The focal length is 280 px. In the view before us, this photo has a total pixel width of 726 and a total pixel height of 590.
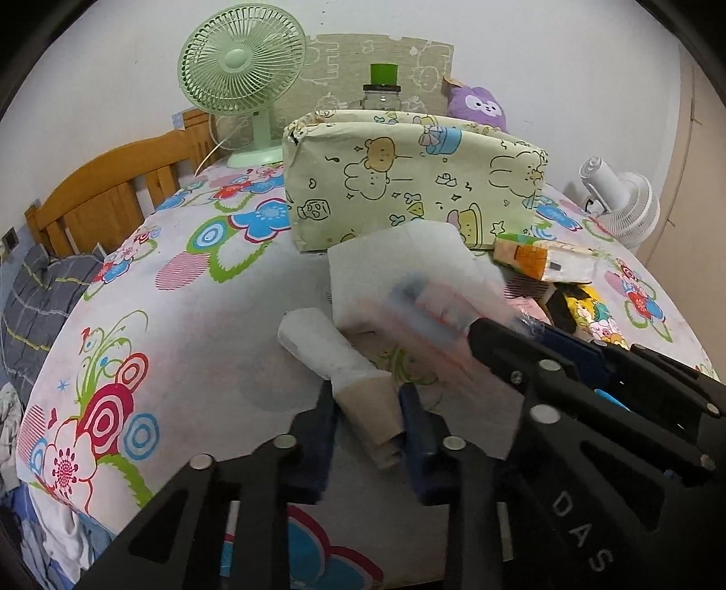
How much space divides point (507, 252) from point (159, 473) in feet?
0.837

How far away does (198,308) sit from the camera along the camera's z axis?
0.550 feet

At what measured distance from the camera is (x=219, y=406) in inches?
4.73

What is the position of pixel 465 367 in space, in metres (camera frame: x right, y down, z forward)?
(0.046, 0.023, 0.122)

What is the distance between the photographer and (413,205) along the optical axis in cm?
18.3

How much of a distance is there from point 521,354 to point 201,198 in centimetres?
41.4

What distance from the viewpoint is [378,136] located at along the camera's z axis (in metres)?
0.143

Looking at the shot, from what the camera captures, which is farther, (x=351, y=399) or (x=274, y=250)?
(x=274, y=250)

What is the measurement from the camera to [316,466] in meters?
0.070

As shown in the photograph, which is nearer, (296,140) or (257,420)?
(257,420)

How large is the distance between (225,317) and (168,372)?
0.052 metres

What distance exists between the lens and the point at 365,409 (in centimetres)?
9.6

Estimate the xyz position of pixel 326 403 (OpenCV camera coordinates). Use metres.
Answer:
(-0.015, 0.031, 0.098)

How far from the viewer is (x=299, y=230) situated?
19.3 cm

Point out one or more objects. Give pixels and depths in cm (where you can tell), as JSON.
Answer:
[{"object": "wooden headboard", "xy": [114, 186]}, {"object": "pale green cartoon-print fabric bin", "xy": [409, 182], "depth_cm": 16.9}, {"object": "floral sheet", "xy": [182, 318], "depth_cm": 16.1}, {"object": "nearly used-up toilet paper roll", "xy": [336, 359], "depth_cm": 11.9}]

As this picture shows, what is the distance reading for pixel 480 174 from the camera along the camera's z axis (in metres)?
0.165

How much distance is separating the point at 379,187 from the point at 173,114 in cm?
68.0

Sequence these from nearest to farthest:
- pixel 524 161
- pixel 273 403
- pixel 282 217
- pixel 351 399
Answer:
pixel 351 399 < pixel 273 403 < pixel 524 161 < pixel 282 217
